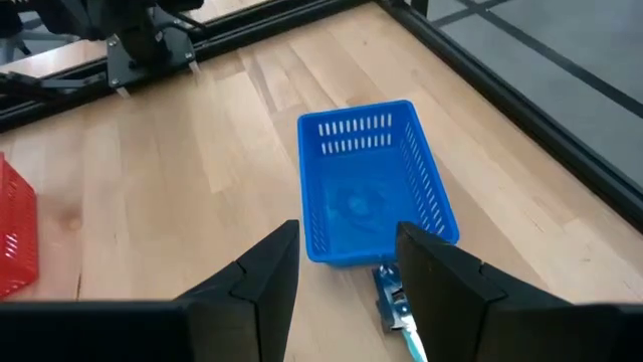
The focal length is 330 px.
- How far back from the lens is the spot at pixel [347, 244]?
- Roughly 302mm
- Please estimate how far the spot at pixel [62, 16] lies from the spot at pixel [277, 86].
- Roughly 235mm
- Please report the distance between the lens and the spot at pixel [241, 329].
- Roughly 51mm
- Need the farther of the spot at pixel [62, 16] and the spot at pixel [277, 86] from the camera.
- The spot at pixel [277, 86]
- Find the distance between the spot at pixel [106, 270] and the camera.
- Roughly 316mm
